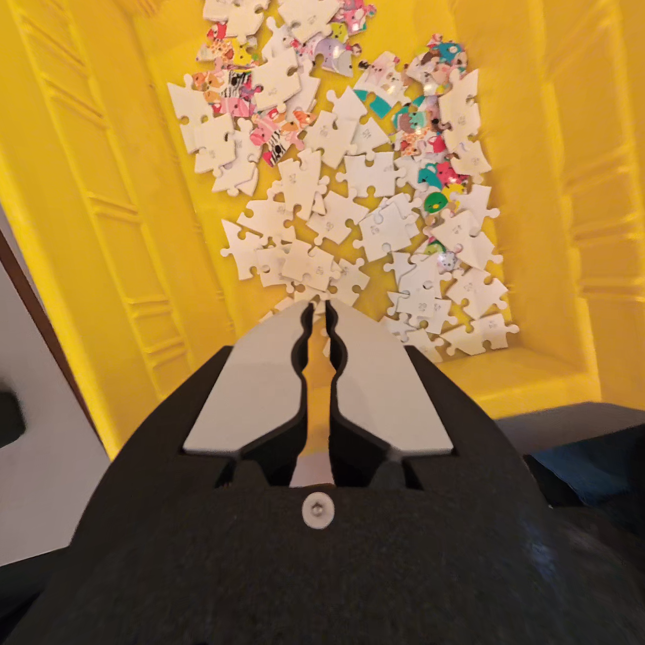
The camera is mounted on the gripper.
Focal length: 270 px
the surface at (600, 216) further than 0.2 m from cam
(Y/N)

N.

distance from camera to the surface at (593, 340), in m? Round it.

That's 0.12 m.

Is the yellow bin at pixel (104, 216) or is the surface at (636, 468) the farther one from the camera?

The surface at (636, 468) is the farther one.

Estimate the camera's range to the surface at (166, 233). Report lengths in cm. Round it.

Depth: 15 cm.

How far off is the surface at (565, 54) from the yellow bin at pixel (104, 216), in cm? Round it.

Straight line: 20 cm.

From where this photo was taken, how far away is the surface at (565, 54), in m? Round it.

Estimated at 0.10 m.

